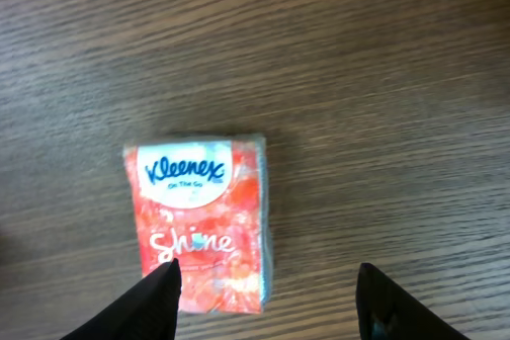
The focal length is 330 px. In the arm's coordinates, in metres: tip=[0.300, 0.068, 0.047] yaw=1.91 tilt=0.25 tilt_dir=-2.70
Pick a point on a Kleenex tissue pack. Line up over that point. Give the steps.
Kleenex tissue pack: pixel (198, 220)
Spot straight below the gripper: (270, 229)
Error right in the image ≈ -0.027 m
Error up in the image ≈ 0.003 m
Image right, in the arm's axes = (cos(yaw), sin(yaw)) = (cos(1.91), sin(1.91)) = (-0.333, 0.943)
Image up, in the arm's axes = (-sin(yaw), cos(yaw)) = (-0.943, -0.333)
Move = error right × image right + error up × image up = -0.027 × (-0.333, 0.943) + 0.003 × (-0.943, -0.333) = (0.006, -0.026) m
New position = tip + move = (0.300, 0.068) + (0.006, -0.026) = (0.306, 0.042) m
Length of the move = √(0.006² + (-0.026)²) = 0.027 m
Lined up before the move (within 0.02 m)? 0.027 ≥ 0.02, so no
